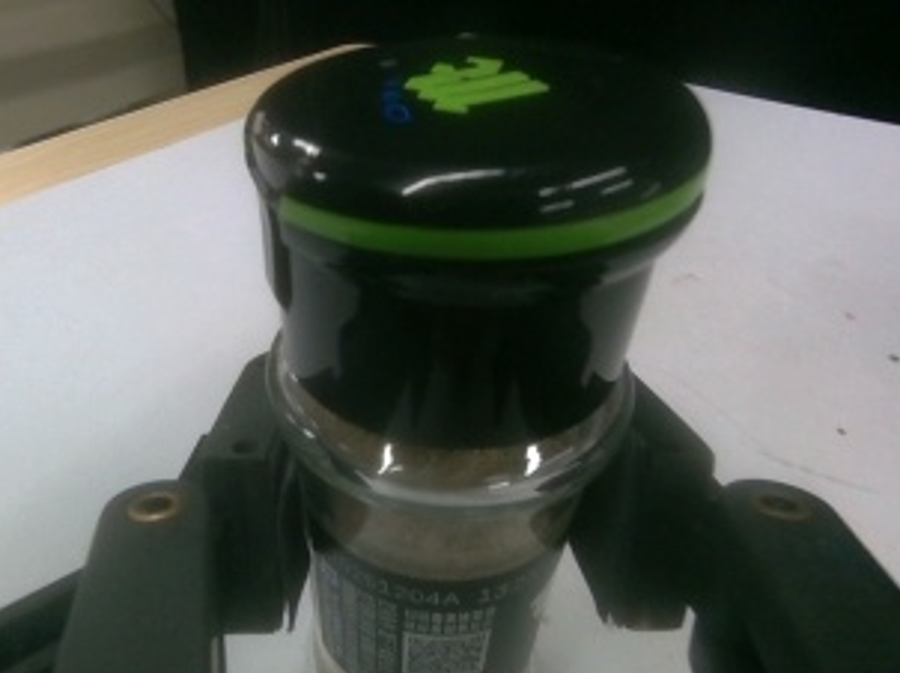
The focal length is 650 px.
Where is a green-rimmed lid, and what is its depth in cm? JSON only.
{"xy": [466, 150], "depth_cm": 4.6}
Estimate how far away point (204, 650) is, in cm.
5.0
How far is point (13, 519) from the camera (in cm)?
15.2
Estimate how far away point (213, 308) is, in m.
0.217
